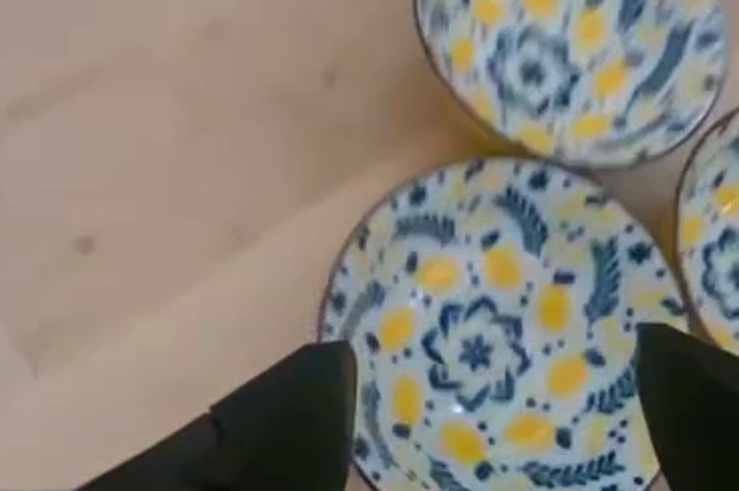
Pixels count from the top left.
What left-right and up-down translation of the end effector aligns it with the flowered bowl located at (570,15), leaving depth alone?
5.0 cm to the right, then 4.9 cm up
How far must I translate sideways so my jaws align with the patterned bowl located at (502,276)?
1.7 cm to the right
remaining fingertip advance to the patterned bowl located at (502,276)?
13.2 cm
